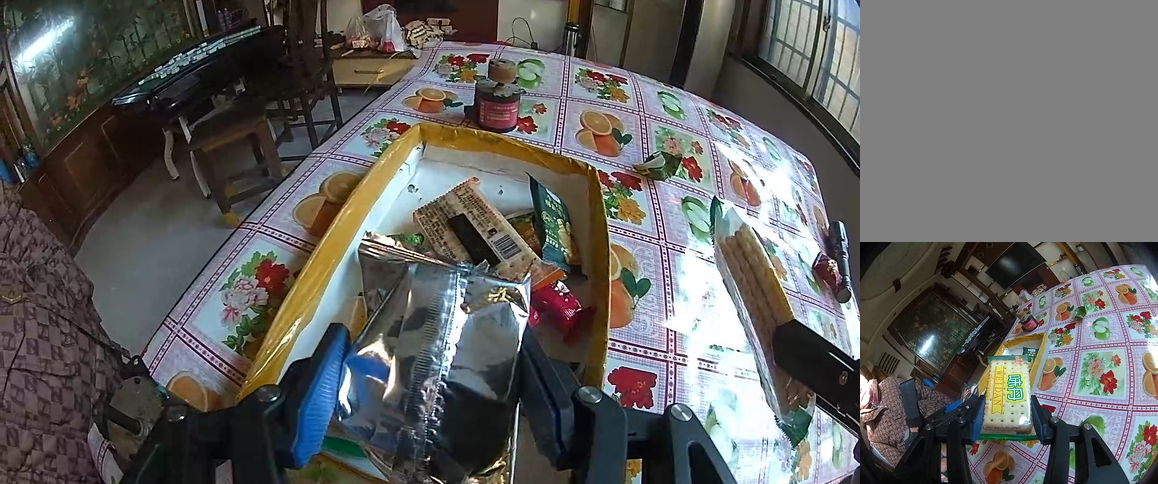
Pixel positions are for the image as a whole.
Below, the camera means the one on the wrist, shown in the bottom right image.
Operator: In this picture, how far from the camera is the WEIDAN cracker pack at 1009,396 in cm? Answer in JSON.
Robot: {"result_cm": 11.1}
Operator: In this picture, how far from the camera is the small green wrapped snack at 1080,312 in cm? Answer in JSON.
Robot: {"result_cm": 23.1}
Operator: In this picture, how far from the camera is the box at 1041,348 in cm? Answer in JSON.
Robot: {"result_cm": 26.1}
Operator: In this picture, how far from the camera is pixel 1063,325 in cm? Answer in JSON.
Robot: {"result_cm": 30.2}
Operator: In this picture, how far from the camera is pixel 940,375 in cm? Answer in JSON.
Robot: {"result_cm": 256.3}
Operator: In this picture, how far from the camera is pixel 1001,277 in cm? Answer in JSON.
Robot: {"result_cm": 192.2}
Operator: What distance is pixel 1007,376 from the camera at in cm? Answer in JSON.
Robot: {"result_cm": 12.7}
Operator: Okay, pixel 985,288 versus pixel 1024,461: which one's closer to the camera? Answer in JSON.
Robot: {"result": "pixel 1024,461"}
